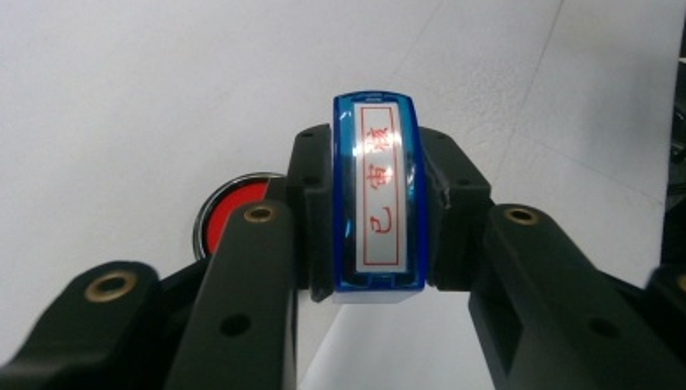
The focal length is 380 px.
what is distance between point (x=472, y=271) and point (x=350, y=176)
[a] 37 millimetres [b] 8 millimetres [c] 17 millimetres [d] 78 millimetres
a
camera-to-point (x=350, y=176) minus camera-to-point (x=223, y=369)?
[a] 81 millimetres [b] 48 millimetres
b
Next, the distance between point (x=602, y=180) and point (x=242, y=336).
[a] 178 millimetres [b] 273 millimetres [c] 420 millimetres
b
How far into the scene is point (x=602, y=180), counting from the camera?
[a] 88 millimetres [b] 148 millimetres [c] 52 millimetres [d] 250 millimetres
d
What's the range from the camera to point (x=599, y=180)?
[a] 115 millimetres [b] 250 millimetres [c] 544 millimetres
b
